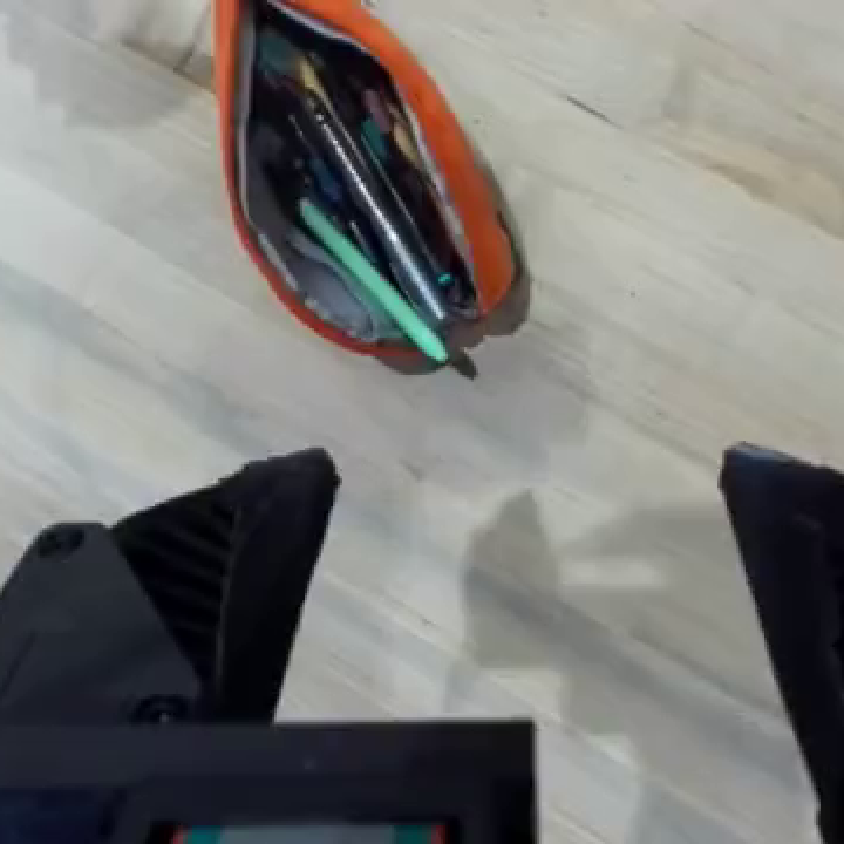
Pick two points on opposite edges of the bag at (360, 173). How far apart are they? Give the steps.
True size ≈ 10.6 cm
Endpoints: (244, 248), (453, 115)
Size in the image = √((453 - 244)² + (248 - 115)²) = 248 px
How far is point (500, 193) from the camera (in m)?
0.453
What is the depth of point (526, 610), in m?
0.432
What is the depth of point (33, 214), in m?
0.476
